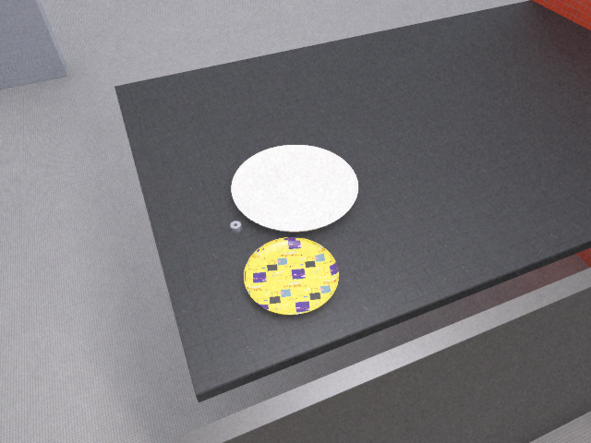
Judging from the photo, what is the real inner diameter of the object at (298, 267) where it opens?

about 0.170 m

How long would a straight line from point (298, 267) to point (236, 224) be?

about 0.162 m

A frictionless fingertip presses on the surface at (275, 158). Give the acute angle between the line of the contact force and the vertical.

about 18°

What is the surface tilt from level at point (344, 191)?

about 16°

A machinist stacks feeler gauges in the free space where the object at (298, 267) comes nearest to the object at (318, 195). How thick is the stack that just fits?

about 0.012 m

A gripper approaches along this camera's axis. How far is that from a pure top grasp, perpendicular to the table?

about 43°

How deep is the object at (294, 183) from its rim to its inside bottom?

about 0.019 m

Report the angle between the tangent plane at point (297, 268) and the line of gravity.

about 90°

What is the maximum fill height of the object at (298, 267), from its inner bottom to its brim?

about 0.012 m

